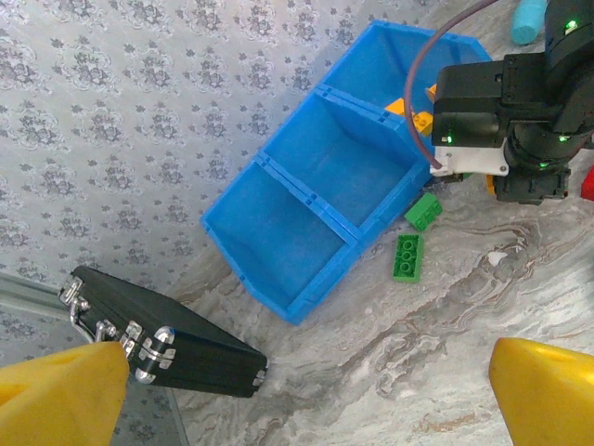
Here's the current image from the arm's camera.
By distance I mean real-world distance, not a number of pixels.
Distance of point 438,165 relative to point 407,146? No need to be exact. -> about 103 millimetres
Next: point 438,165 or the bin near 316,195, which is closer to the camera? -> point 438,165
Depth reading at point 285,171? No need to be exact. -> about 563 millimetres
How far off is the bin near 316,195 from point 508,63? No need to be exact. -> about 284 millimetres
